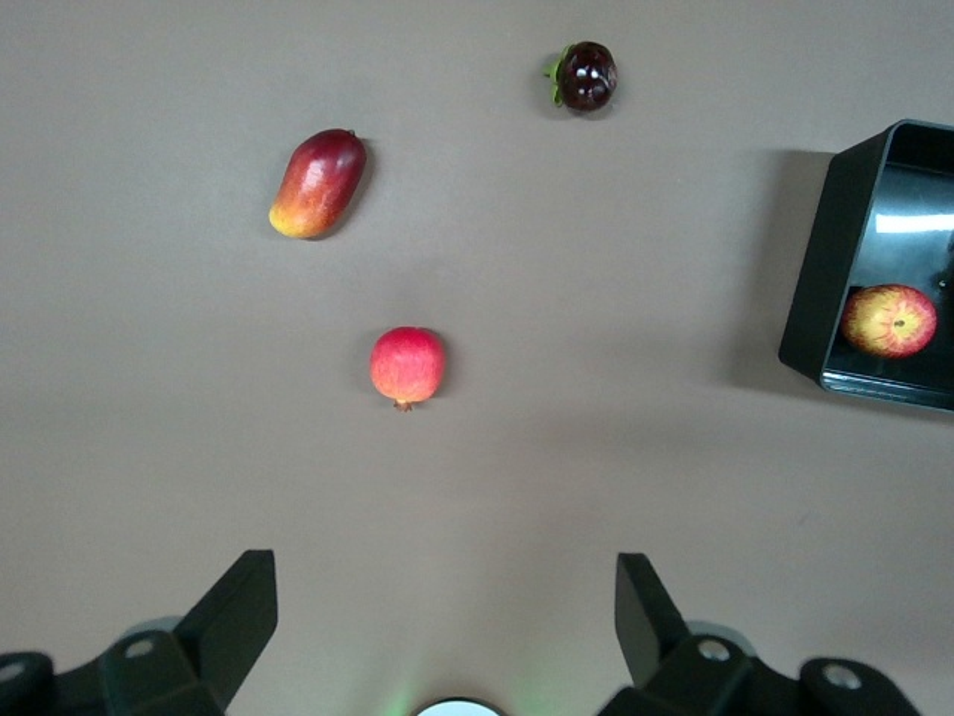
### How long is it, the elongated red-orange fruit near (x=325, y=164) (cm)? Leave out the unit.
11.3

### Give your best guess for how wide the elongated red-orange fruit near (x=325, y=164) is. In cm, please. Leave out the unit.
6.5

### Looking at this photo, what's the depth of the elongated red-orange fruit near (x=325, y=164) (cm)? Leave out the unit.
55.1

